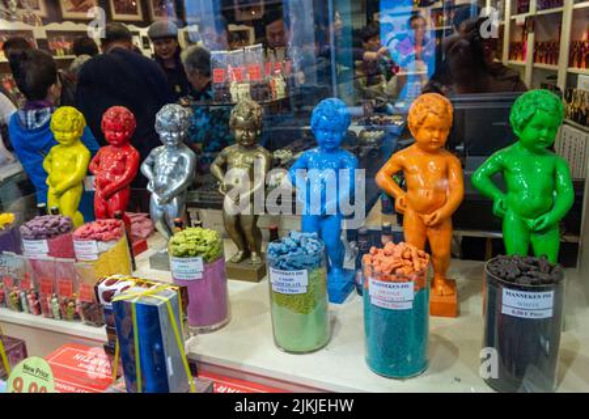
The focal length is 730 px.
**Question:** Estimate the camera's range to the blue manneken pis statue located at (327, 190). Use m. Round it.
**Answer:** Approximately 1.8 m.

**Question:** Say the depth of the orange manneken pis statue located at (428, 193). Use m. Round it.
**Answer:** I'd estimate 1.7 m.

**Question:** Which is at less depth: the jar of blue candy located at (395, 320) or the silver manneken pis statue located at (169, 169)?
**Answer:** That would be the jar of blue candy.

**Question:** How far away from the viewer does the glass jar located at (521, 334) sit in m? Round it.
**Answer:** Depth: 1.4 m.

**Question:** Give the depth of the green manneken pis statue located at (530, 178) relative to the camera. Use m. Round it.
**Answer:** It's about 1.6 m away.

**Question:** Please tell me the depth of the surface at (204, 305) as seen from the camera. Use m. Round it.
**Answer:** I'd estimate 1.7 m.

